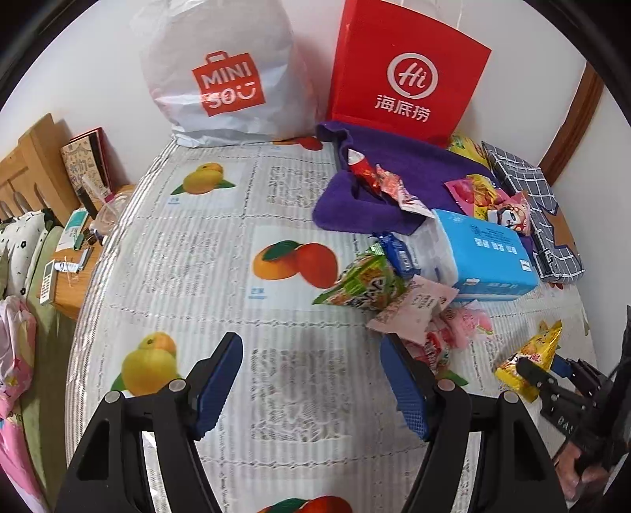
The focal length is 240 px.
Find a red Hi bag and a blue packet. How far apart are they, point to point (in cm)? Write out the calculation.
Red Hi bag: pixel (421, 79), depth: about 25.8 cm
Blue packet: pixel (397, 253), depth: about 22.4 cm
Gap in the image plane: about 30.0 cm
Depth gap = 25.8 - 22.4 = 3.4 cm
Total distance = sqrt(gap in the image plane^2 + depth gap^2) = sqrt(30.0^2 + 3.4^2) = 30.2 cm
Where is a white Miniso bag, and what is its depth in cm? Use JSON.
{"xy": [207, 84], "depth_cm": 23.5}
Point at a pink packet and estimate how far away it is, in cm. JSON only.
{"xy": [406, 317], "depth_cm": 18.3}
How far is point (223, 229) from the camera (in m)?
0.246
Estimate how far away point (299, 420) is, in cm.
16.1
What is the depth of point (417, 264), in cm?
25.4
